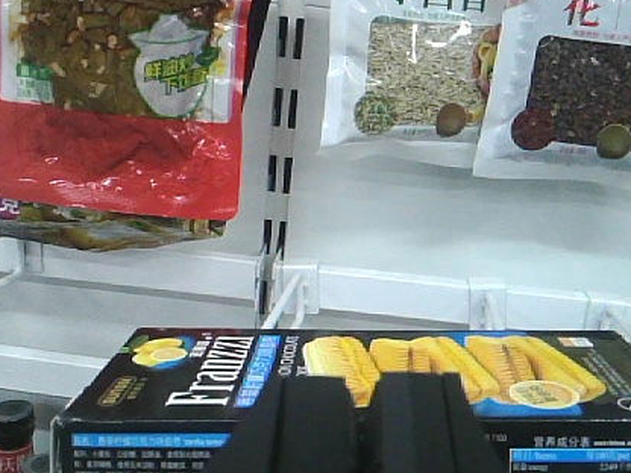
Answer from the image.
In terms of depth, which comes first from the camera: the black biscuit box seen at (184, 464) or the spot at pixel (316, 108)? the black biscuit box seen at (184, 464)
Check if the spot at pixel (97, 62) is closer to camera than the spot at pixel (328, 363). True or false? false
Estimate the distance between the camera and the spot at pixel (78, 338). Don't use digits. fifty-nine centimetres
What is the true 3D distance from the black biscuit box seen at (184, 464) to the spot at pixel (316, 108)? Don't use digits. thirty-four centimetres
